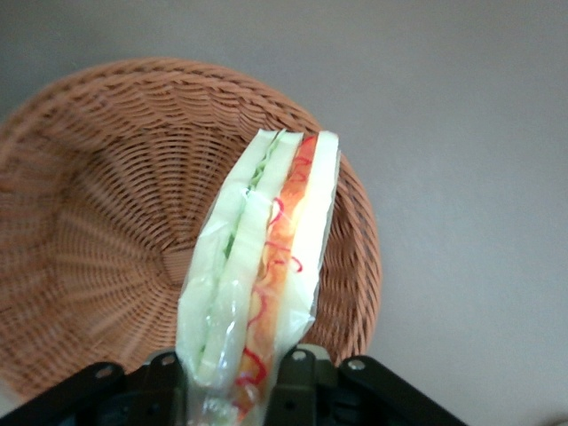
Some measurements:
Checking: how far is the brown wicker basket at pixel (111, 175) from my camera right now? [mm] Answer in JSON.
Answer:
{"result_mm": 264}
